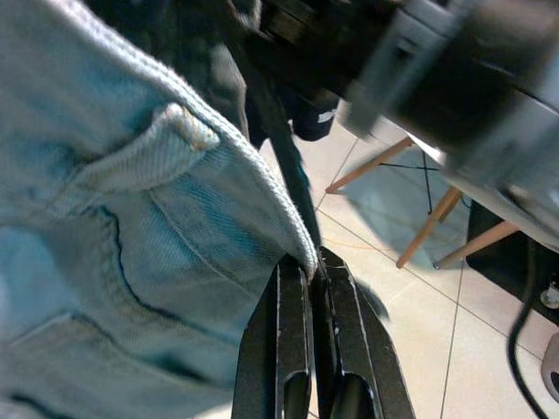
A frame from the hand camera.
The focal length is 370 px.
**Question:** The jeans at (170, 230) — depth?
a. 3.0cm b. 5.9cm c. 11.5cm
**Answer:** c

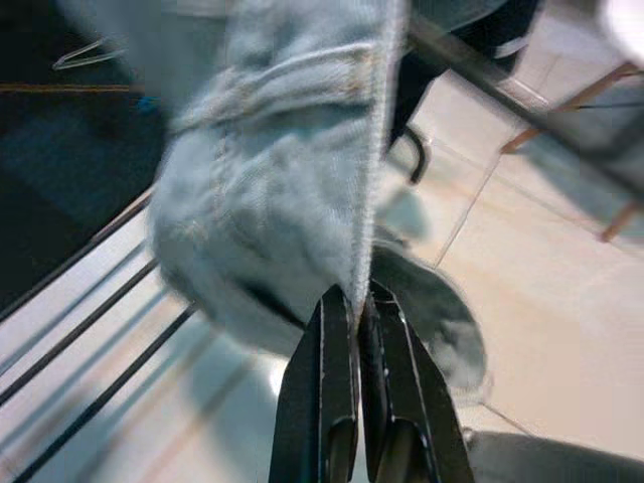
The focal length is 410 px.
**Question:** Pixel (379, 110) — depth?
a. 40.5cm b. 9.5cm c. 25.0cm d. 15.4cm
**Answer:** b

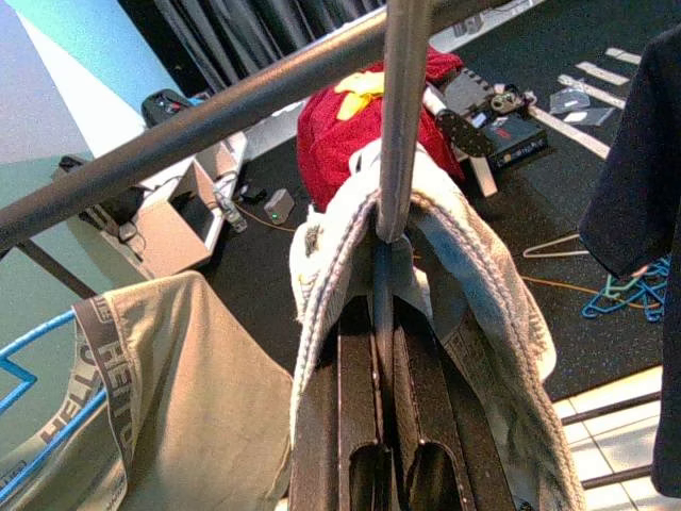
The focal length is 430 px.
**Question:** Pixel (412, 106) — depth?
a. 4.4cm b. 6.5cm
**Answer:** b

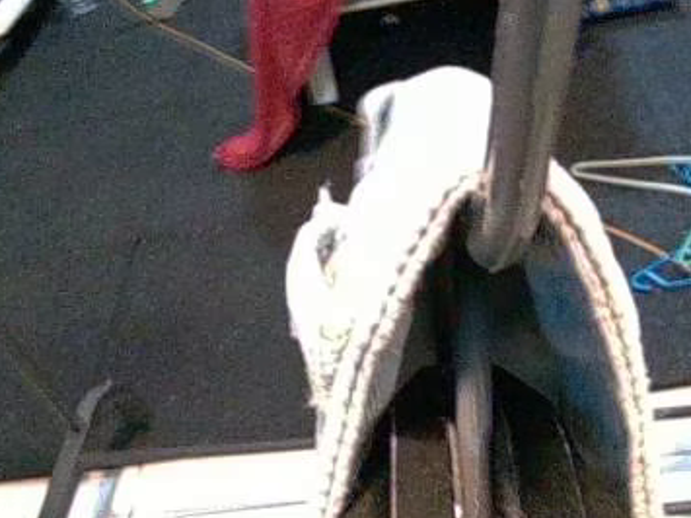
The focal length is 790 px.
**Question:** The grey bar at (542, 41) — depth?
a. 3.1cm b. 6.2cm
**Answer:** b

